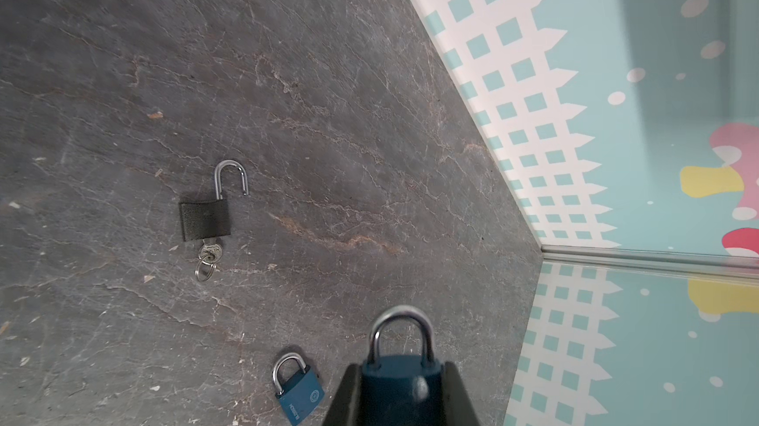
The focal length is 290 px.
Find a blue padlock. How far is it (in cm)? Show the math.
Location: (299, 394)
Opposite edges: (280, 357), (310, 412)
Apparent size = sqrt((310 - 280)**2 + (412 - 357)**2) = 63 px
Physical size ~ 5.8 cm
Distance = focal length * physical size / apparent size = 290 * 5.8 / 63 = 26.7 cm
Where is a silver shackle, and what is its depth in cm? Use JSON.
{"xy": [293, 356], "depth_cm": 28.0}
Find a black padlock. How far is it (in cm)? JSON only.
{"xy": [205, 217], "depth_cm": 22.7}
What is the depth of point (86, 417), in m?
0.192
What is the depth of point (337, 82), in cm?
32.7
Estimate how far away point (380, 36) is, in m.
0.370
